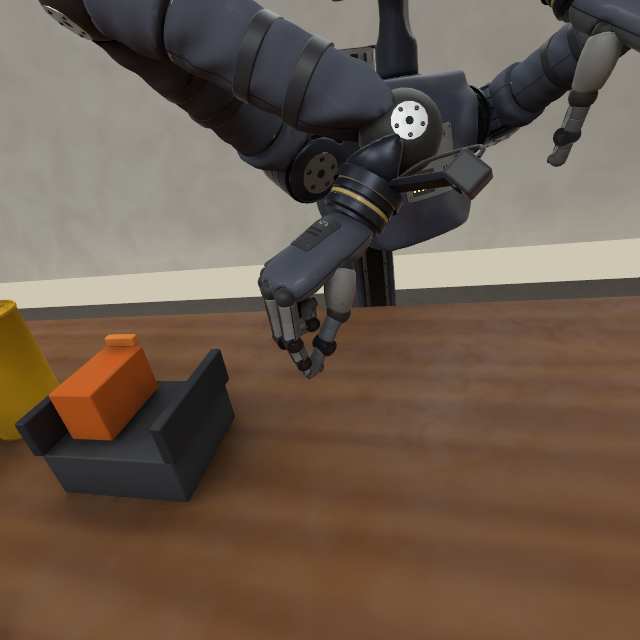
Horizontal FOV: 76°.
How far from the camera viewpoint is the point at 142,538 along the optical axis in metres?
0.302

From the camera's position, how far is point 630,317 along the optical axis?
0.459 m

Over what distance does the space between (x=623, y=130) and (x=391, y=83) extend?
2779 mm

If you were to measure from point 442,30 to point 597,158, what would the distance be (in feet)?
4.266

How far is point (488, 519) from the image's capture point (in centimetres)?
27.5

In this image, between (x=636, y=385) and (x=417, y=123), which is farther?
(x=636, y=385)

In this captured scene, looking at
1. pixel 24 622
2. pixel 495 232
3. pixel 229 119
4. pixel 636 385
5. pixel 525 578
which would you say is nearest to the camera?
pixel 525 578

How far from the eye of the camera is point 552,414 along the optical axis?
1.146ft

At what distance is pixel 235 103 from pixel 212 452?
0.383m

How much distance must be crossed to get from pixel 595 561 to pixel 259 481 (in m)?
0.231

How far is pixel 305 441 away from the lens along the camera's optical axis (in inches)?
14.34

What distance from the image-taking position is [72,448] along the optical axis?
33.3 cm

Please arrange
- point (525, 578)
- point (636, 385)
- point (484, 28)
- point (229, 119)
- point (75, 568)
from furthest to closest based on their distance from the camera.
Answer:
1. point (484, 28)
2. point (229, 119)
3. point (636, 385)
4. point (75, 568)
5. point (525, 578)

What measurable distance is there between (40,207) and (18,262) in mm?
744

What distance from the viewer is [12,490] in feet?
1.195

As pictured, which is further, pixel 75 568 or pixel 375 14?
pixel 375 14

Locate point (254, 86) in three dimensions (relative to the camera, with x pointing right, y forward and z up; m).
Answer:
(-0.054, 0.338, 0.193)

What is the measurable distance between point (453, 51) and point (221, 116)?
270.9cm

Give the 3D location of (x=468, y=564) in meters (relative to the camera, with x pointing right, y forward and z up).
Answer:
(0.091, 0.252, -0.150)

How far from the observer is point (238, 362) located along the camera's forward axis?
0.497 metres

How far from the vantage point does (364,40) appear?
103.42 inches

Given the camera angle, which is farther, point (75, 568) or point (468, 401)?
point (468, 401)

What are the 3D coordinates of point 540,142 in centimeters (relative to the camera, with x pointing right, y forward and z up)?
(145.9, 270.8, 117.4)
